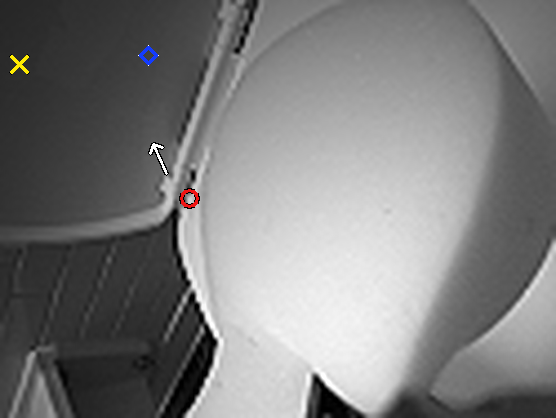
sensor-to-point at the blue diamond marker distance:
38.7 centimeters
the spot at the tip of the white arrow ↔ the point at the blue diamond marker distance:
9.0 centimeters
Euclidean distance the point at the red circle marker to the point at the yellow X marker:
19.8 centimeters
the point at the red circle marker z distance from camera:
44.5 centimeters
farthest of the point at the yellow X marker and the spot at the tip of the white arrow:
the spot at the tip of the white arrow
